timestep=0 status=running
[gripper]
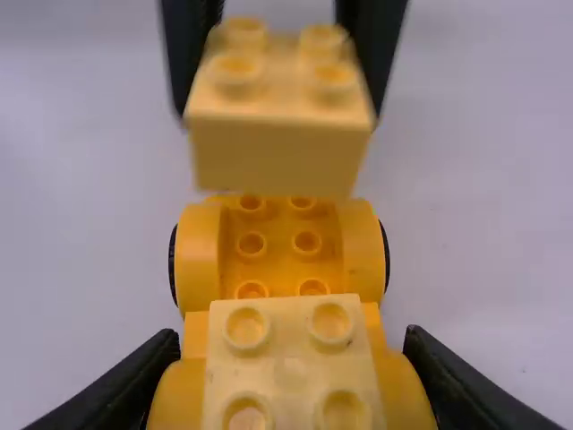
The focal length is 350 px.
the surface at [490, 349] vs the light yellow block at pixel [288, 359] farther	surface at [490, 349]
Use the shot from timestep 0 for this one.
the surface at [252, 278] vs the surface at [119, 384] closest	surface at [119, 384]
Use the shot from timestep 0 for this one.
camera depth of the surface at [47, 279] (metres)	0.121
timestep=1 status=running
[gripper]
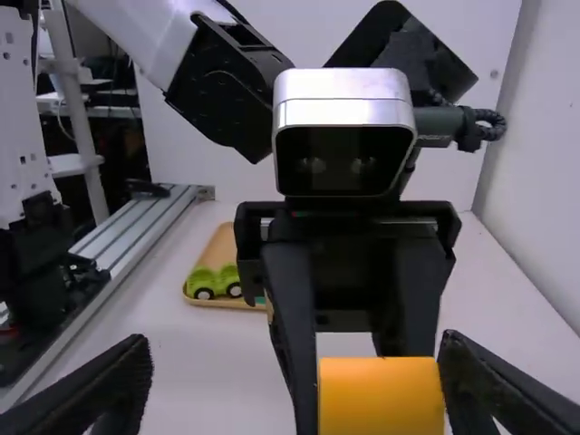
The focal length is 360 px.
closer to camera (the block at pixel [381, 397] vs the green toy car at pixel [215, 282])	block
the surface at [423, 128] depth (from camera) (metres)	0.117
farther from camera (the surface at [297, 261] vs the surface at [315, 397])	surface at [297, 261]
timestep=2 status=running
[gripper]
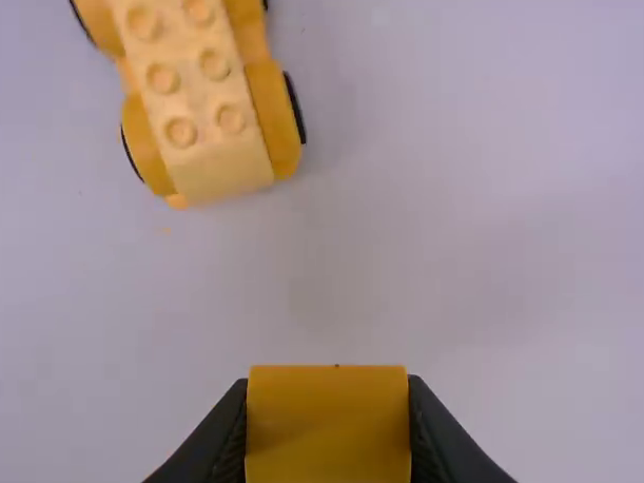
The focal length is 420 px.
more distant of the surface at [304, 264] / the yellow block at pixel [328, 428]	surface at [304, 264]
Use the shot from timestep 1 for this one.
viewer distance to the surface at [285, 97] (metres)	0.103
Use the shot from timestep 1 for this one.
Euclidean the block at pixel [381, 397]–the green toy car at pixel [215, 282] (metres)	0.475
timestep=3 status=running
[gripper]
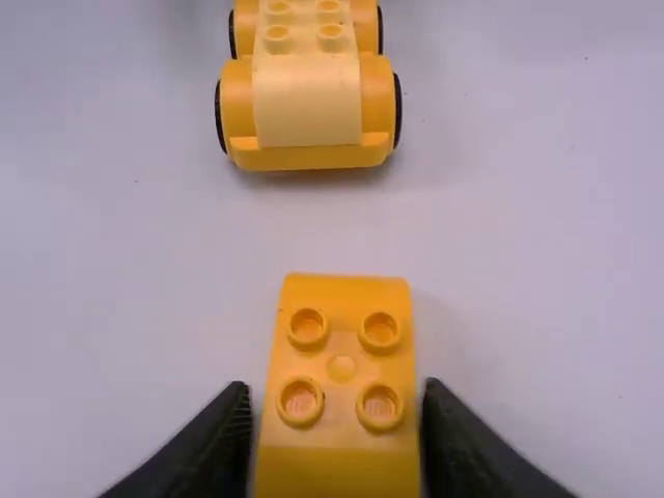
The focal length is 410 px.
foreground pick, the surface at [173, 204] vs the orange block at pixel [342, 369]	orange block at pixel [342, 369]
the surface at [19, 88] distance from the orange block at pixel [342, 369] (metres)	0.196
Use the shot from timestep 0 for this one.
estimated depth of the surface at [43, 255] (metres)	0.127
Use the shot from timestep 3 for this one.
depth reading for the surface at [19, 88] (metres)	0.180
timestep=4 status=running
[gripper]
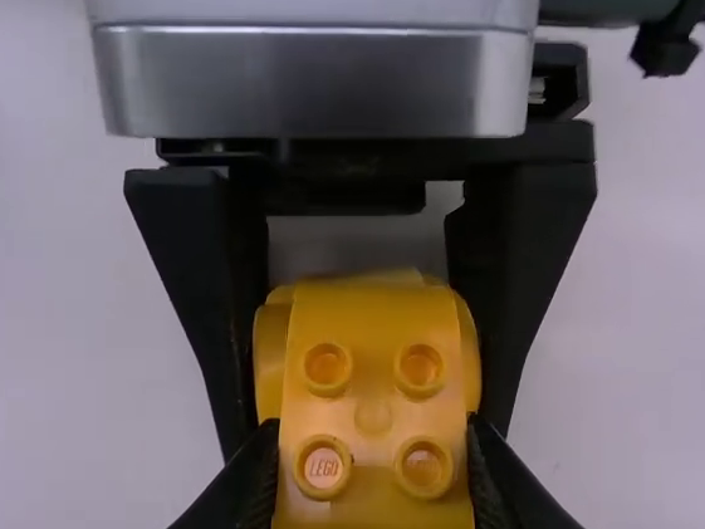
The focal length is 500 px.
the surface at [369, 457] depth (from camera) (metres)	0.084
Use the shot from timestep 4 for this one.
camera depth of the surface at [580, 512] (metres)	0.128
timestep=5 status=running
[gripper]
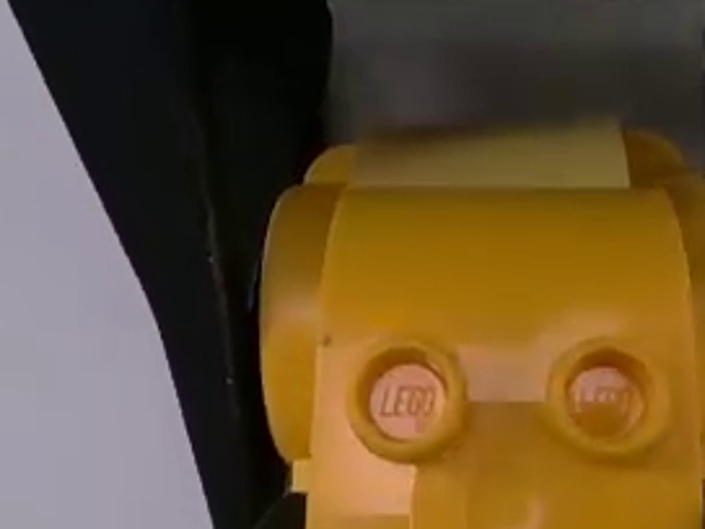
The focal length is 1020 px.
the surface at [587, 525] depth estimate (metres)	0.083
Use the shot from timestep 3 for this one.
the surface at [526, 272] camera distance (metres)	0.126
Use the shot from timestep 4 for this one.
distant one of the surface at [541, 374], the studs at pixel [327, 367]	surface at [541, 374]
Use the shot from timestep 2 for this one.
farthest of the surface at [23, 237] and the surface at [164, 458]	surface at [164, 458]
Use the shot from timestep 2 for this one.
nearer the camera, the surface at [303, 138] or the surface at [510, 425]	surface at [303, 138]
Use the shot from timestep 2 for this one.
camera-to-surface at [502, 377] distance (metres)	0.200
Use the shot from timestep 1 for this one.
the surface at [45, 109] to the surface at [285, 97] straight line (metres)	2.055
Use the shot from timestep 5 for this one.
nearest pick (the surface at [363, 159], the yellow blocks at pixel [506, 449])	yellow blocks at pixel [506, 449]
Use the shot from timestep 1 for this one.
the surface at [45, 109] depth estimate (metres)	1.702
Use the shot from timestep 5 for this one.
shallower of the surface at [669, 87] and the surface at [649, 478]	surface at [649, 478]
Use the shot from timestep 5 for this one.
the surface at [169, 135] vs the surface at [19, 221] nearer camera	surface at [169, 135]
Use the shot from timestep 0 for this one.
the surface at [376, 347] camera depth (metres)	0.077
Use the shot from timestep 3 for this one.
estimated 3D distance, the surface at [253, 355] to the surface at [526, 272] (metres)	0.086
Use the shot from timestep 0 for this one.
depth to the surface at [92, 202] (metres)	0.141
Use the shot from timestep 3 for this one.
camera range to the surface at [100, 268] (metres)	0.127
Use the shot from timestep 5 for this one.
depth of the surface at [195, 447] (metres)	0.127
